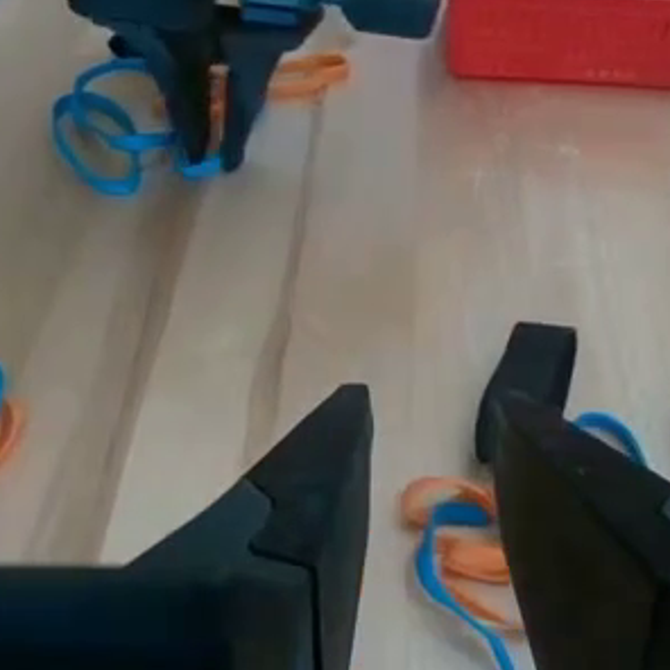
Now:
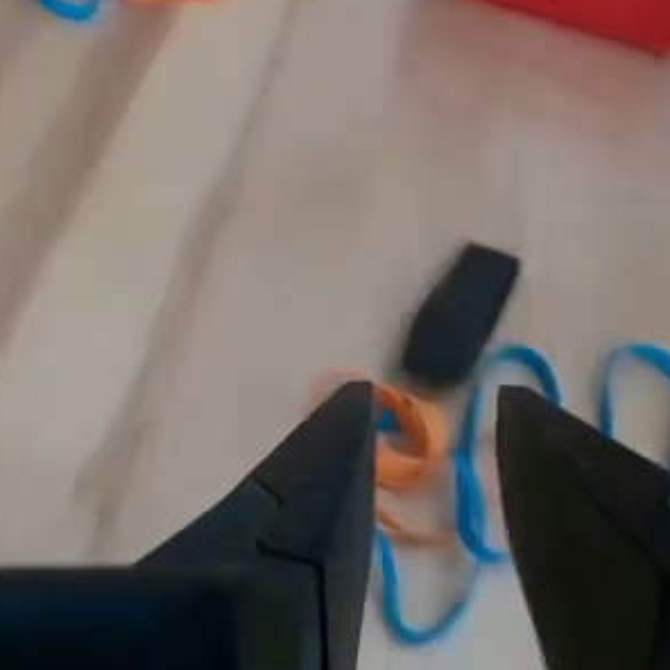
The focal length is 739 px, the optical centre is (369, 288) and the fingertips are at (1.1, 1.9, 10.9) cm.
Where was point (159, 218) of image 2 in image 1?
[228, 363]
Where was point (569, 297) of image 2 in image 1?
[633, 354]
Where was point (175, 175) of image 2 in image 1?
[236, 318]
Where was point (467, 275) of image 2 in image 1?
[518, 352]
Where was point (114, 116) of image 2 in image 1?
[172, 275]
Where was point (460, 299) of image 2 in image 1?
[516, 377]
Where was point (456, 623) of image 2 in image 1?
out of view
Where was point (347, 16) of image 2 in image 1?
[365, 129]
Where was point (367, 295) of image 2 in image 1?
[433, 395]
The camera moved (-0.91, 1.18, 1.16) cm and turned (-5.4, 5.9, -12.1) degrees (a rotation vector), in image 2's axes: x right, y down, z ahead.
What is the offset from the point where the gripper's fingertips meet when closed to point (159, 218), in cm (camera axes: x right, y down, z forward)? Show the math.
Same point in image 1: (228, 363)
Lens distortion: small
Corrected for the turn = (228, 363) rotated by (5.4, -5.9, 12.1) degrees = (143, 255)
Parallax in y = 255 − 218 = 37 px
Pixels from centre = 255 − 288 = -33 px
Depth = (focal length × move down − pixels from centre × move ahead) ÷ parallax = (739 × 1.18 − (-33) × 1.16) ÷ 37 = (872.02 − (-38.28)) ÷ 37 = 910.3 ÷ 37 = 24.6 cm
Right of the camera = (x − centre x) × depth ÷ focal length = (159 − 369) × 24.6 ÷ 739 = -7.0 cm
Down from the camera = (y − centre y) × depth ÷ focal length = (218 − 288) × 24.6 ÷ 739 = -2.3 cm
Offset = (right, down, depth) − fingertips = (-7.0, -2.3, 24.6) − (1.1, 1.9, 10.9) = (-8.1, -4.2, 13.7) cm
Is that point where the fingertips would close? no
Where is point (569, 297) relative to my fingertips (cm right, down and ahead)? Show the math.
Same point in image 1: (633, 354)
Lens distortion: small
Corrected for the turn = (633, 354) rotated by (5.4, -5.9, 12.1) degrees = (537, 328)
Parallax in x = 537 − 569 = -32 px
Pixels from centre = 537 − 369 = 168 px
Depth = (focal length × move right − pixels from centre × move ahead) ÷ parallax = (739 × (-0.91) − 168 × 1.16) ÷ (-32) = (-672.49 − 194.88) ÷ (-32) = -867.37 ÷ (-32) = 27.1 cm
Right of the camera = (x − centre x) × depth ÷ focal length = (569 − 369) × 27.1 ÷ 739 = 7.3 cm
Down from the camera = (y − centre y) × depth ÷ focal length = (297 − 288) × 27.1 ÷ 739 = 0.3 cm
Offset = (right, down, depth) − fingertips = (7.3, 0.3, 27.1) − (1.1, 1.9, 10.9) = (6.2, -1.6, 16.2) cm
Is that point where the fingertips would close? no
